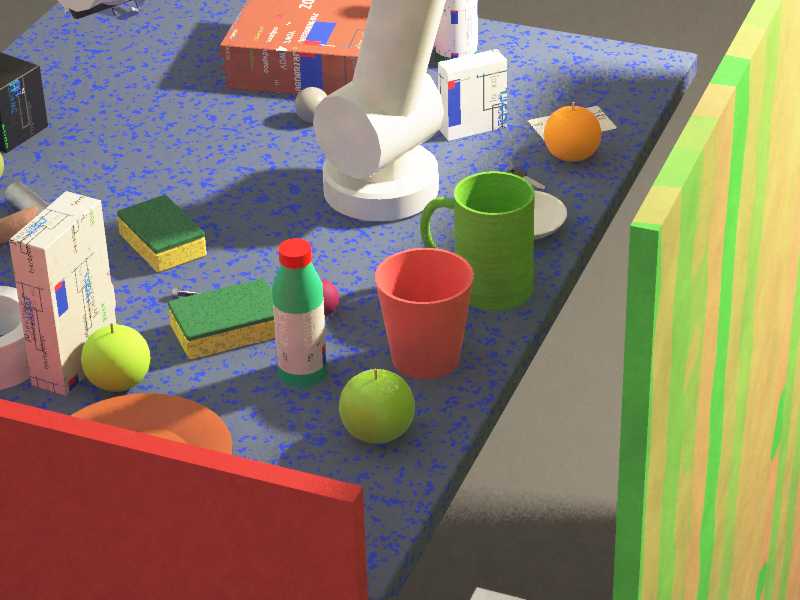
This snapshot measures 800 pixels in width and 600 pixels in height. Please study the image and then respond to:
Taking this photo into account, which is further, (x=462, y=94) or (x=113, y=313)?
(x=462, y=94)

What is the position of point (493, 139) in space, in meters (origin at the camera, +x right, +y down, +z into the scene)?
(0.104, -0.178, 2.341)

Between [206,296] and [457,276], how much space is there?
252 millimetres

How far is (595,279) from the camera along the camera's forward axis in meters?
3.29

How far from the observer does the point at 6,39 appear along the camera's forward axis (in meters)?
3.99

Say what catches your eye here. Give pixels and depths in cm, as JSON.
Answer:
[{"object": "sponge", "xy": [161, 233], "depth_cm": 214.8}, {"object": "cup", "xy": [417, 323], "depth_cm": 193.8}]

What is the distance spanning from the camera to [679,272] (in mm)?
1519

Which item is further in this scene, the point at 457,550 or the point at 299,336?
the point at 457,550

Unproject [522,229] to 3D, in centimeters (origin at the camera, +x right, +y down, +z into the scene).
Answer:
(11.8, -6.8, 203.1)

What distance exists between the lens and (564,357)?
10.275ft

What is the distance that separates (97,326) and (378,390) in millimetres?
300

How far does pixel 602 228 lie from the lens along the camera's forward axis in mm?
2217

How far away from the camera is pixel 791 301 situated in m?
2.07

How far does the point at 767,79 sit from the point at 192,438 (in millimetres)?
609

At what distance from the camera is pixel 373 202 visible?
2.19 m

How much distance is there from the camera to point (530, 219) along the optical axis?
203.7 cm

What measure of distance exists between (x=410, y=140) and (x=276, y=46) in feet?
0.98

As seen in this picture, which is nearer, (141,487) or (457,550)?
(141,487)
